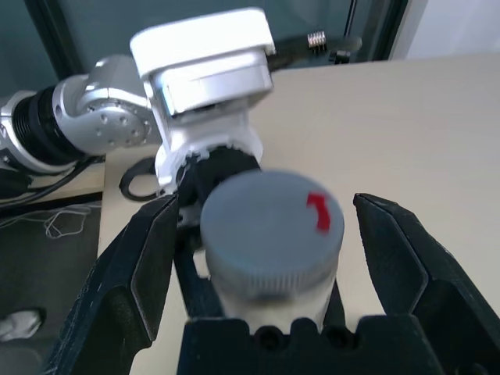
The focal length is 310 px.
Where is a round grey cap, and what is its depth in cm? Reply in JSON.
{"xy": [272, 226], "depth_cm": 10.6}
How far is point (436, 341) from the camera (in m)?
0.077
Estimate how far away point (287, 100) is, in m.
0.623
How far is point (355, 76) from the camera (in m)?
0.708
